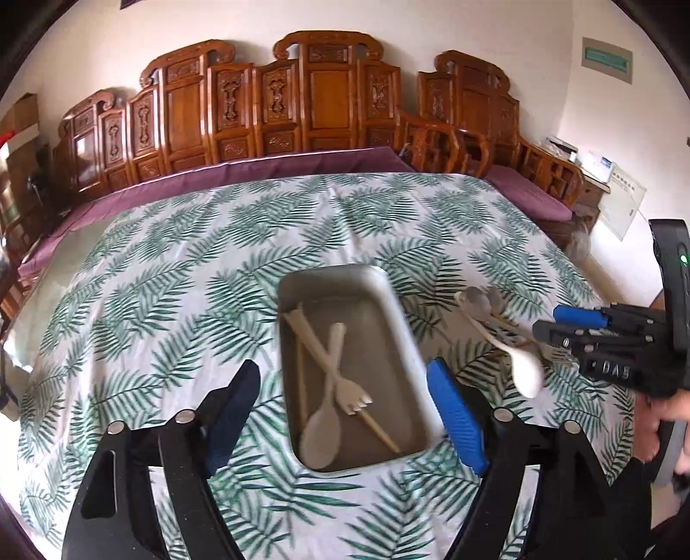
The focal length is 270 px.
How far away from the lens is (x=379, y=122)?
43.18 inches

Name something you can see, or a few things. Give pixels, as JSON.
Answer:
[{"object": "green indicator light", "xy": [684, 259]}]

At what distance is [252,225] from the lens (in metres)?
0.458

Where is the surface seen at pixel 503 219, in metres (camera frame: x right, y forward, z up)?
(0.379, 0.534, 0.175)

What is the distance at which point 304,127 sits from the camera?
1.058m

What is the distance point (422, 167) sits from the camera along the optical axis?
0.950 m

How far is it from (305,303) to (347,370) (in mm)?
100

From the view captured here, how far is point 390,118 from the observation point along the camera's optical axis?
1089 mm

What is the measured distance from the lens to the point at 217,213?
19.31 inches

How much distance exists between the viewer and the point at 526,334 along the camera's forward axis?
307 millimetres

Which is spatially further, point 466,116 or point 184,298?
point 466,116

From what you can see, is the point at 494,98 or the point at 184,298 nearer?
the point at 184,298

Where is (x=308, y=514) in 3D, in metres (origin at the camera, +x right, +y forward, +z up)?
(-0.031, 0.167, -0.190)

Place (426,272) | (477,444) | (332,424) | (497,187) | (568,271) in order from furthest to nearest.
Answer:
1. (497,187)
2. (568,271)
3. (426,272)
4. (332,424)
5. (477,444)

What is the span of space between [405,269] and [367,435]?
0.244m

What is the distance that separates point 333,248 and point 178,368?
0.285 m

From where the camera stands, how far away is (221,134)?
39.07 inches

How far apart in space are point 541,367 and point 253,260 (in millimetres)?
425
